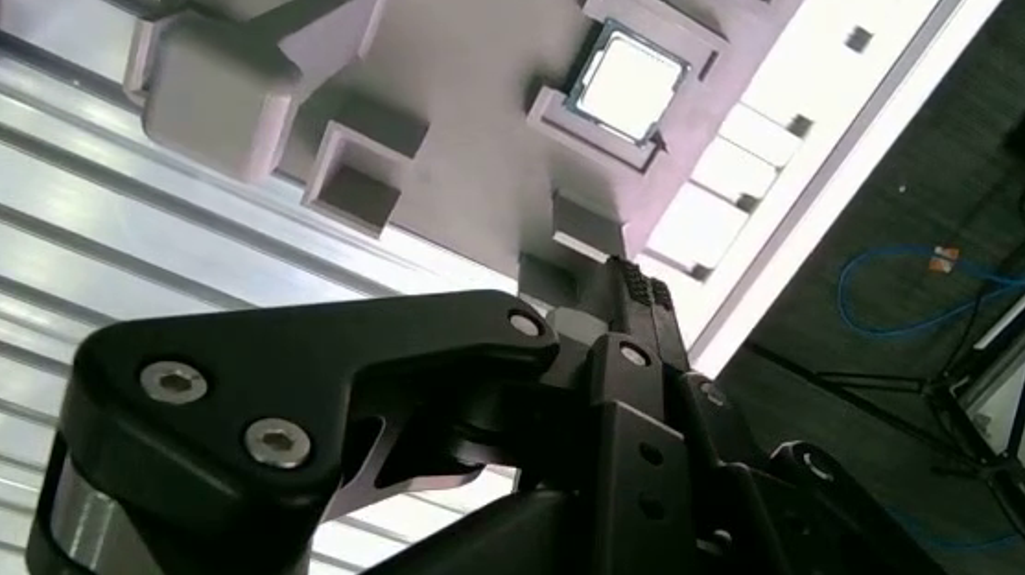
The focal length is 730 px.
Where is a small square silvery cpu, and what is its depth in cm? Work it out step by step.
Position in the image: (631, 80)
Edge pixels: (606, 127), (648, 43)
Span in the image = √((648 − 606)² + (127 − 43)²) = 94 px
Real span ≈ 3.5 cm
Depth = focal length × real span / span in the image = 730 × 3.5 / 94 = 27.2 cm
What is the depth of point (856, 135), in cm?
31.7
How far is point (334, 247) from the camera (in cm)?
34.4
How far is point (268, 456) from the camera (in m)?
0.07
